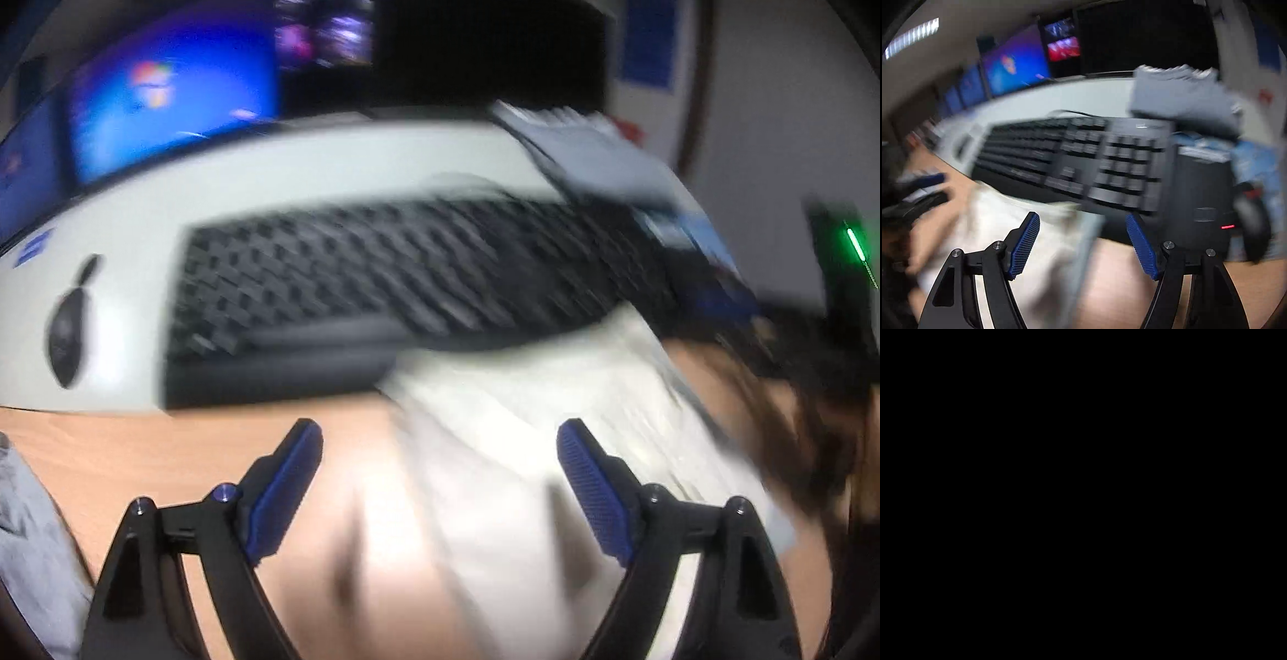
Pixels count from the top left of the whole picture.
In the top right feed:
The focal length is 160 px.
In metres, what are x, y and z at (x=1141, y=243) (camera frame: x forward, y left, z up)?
(0.080, -0.034, -0.042)

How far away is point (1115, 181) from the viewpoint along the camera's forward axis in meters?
0.172

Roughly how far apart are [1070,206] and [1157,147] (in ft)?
0.410

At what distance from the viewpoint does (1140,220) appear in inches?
3.95

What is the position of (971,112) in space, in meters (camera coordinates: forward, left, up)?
(0.749, 0.710, 0.381)

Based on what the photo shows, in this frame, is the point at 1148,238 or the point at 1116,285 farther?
the point at 1116,285

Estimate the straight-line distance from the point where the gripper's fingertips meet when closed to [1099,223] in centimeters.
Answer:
4.4

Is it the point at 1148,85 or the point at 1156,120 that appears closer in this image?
the point at 1156,120

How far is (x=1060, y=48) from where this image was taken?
0.417m

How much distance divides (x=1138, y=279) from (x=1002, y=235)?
179mm

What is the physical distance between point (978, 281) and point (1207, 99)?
0.445m

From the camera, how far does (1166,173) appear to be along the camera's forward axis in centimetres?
15.2

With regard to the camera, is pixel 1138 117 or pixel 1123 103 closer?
pixel 1138 117

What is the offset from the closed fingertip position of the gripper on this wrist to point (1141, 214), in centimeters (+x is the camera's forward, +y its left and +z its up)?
(2.1, -5.9, -0.7)

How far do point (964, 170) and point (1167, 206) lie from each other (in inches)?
19.45

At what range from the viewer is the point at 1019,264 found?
0.068 m

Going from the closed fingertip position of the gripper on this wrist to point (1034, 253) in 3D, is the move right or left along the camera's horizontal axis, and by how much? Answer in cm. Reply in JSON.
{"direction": "left", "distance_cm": 5.9}

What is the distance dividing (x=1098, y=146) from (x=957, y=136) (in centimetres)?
81.6

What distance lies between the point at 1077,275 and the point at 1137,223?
0.091m

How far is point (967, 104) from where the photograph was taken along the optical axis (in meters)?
0.930

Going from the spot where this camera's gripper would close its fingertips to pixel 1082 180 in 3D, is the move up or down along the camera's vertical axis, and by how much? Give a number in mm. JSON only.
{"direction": "up", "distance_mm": 27}

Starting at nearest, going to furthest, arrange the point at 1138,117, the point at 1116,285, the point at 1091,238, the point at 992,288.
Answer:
the point at 992,288
the point at 1116,285
the point at 1091,238
the point at 1138,117

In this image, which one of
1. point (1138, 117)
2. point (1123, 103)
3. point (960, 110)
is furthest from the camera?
point (960, 110)

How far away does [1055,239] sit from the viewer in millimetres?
170

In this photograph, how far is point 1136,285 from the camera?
0.373 feet

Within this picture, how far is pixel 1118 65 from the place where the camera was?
0.377 metres

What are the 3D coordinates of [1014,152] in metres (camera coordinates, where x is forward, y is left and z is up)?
(0.261, 0.123, 0.035)
